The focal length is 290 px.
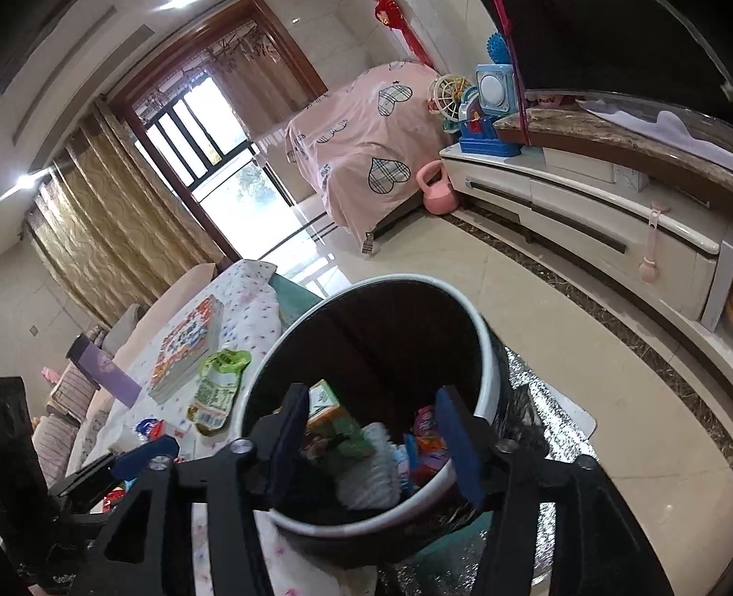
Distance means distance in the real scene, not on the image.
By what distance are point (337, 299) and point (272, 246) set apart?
100.31 inches

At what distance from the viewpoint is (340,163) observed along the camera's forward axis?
126.6 centimetres

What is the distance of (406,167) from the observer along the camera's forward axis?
1.26 meters

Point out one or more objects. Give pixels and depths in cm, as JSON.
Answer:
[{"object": "green snack bag", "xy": [219, 387], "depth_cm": 28.1}, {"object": "green carton", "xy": [332, 418], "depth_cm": 20.4}]

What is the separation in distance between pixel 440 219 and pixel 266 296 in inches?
42.83

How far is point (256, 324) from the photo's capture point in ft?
1.27

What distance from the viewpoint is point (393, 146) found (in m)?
1.21

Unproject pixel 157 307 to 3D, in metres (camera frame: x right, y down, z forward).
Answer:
(-1.533, 0.048, 1.726)

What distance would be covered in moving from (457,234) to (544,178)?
0.56 m

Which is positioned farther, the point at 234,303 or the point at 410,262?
the point at 410,262

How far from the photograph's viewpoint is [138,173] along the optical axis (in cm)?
155.3

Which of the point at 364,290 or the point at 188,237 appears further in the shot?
the point at 188,237

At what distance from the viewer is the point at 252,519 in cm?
5.1

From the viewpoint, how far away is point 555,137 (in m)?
0.51

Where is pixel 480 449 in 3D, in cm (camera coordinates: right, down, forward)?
(3.3, 4.4, 7.1)

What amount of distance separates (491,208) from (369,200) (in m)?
0.56

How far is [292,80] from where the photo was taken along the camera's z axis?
2636mm

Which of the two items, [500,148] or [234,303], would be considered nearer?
[234,303]
